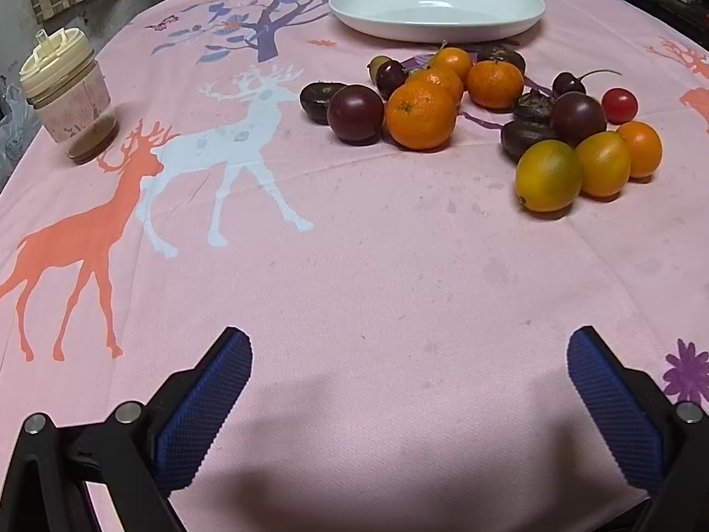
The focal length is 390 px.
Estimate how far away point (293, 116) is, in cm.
28.6
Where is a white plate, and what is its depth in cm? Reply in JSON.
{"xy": [419, 7], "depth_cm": 44.4}
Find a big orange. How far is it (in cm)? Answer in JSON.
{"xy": [419, 121], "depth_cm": 22.9}
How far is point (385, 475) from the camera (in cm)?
11.9
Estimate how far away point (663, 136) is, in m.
0.257
